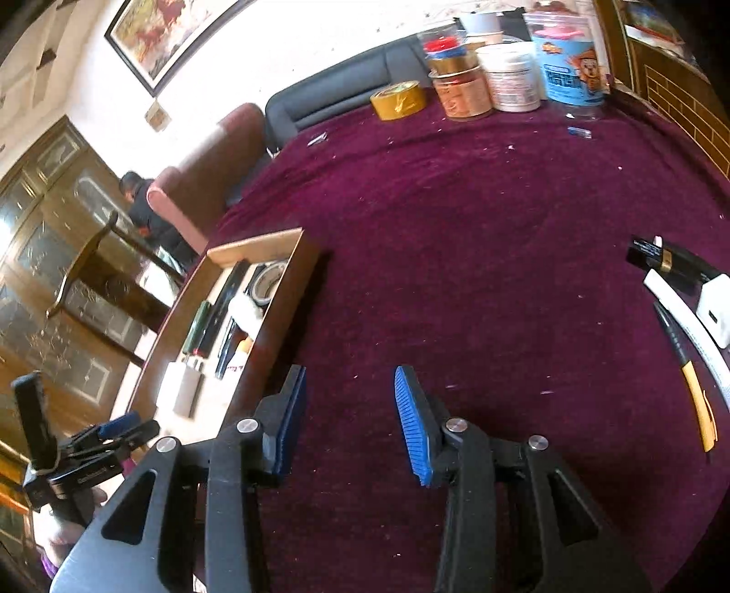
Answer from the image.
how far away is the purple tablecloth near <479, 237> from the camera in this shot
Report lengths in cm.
Roughly 21.4 centimetres.
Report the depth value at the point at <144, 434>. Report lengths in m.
Roughly 0.186 metres.
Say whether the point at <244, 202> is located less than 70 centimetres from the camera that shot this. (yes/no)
Yes.
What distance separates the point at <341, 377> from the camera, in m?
Roughly 0.203 metres.
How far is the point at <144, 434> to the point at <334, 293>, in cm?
Roughly 22.9 centimetres.
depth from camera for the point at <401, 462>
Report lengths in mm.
Roughly 148 millimetres.
